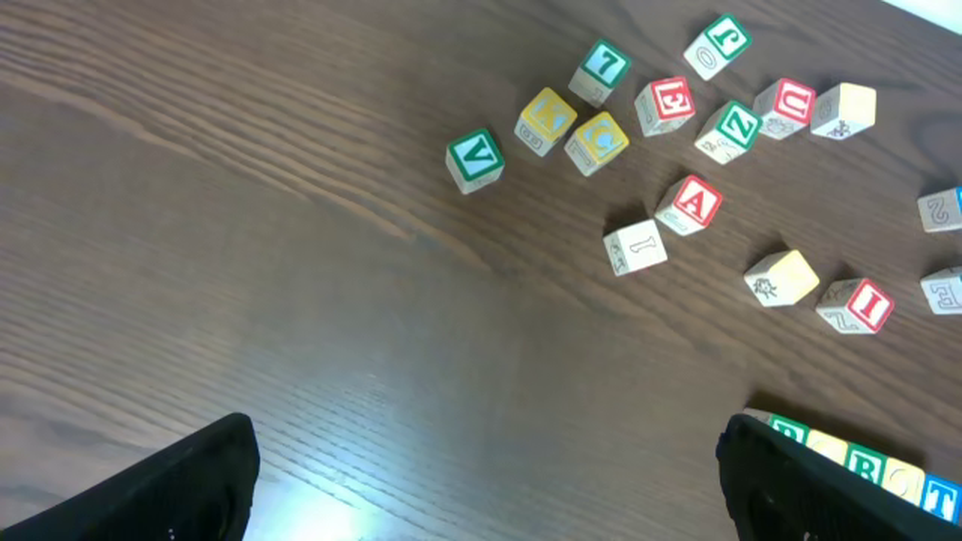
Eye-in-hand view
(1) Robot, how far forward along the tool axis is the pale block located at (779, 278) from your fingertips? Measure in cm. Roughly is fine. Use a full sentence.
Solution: Measured along the approach axis, the fingertips are short of the pale block located at (779, 278) by 24cm.
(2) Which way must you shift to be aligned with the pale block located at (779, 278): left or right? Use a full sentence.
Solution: To center on the pale block located at (779, 278), the arm must translate right.
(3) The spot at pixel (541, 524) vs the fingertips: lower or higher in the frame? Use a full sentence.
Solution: The spot at pixel (541, 524) is lower in the frame.
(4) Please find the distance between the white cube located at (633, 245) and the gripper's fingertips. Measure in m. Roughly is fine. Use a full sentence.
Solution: The separation between the fingertips and the white cube located at (633, 245) measures 0.27m.
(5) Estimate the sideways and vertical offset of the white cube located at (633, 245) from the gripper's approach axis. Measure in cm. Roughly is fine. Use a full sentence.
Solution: To line the gripper up with the white cube located at (633, 245) in its own frame, it should move 10cm right and 6cm down.
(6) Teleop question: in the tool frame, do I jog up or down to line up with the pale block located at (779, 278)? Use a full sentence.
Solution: In the gripper frame, pointing straight at the pale block located at (779, 278) requires the gripper to move down.
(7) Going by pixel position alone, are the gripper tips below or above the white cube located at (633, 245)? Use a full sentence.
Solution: The gripper tips appear below the white cube located at (633, 245) in the camera image.
